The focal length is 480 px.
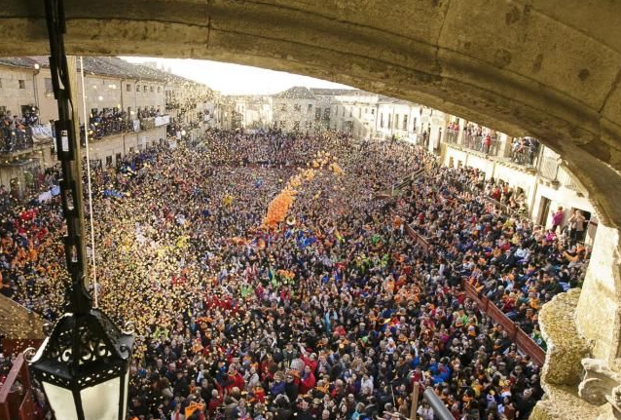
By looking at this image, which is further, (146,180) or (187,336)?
(146,180)

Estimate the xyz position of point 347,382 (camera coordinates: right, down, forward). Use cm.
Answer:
(65, 313, 867)

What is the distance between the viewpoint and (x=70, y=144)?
1659 mm

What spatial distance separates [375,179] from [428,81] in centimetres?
2789

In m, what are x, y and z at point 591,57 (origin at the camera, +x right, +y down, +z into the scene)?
(1.07, -0.58, 2.00)

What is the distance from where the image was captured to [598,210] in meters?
2.57

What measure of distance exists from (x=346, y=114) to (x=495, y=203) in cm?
4668

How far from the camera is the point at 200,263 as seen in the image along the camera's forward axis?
1461 cm

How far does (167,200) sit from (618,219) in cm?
2013

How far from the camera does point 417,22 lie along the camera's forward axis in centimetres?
187

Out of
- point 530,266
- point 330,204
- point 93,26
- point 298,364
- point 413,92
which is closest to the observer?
point 93,26

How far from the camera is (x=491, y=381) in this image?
28.1 ft

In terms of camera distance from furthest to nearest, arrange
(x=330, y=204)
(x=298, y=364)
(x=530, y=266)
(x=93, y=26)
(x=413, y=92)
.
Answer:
(x=330, y=204) → (x=530, y=266) → (x=298, y=364) → (x=413, y=92) → (x=93, y=26)

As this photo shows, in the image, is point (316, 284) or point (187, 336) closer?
point (187, 336)

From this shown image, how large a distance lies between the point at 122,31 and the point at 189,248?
14.9m

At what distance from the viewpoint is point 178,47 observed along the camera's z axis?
1801 millimetres

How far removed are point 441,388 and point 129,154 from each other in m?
26.1

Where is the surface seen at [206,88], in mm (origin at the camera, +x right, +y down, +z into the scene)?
(-14863, -17158, 67708)

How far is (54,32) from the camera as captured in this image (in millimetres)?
1429

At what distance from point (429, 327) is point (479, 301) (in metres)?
2.37

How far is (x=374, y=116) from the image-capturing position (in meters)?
58.3

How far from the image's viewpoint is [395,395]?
8.75 meters
